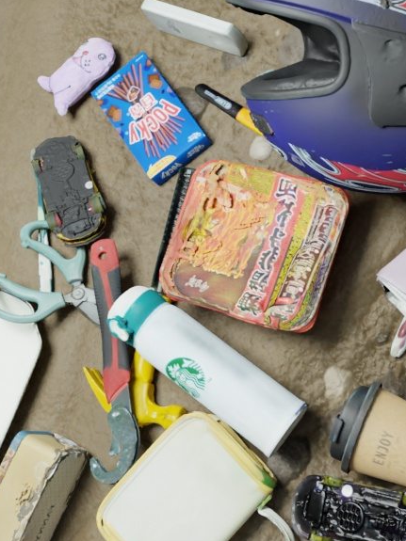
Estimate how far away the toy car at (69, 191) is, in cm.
105.0
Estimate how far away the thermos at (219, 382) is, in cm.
89.4
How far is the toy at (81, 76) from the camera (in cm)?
110.3
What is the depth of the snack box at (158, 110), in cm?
105.5
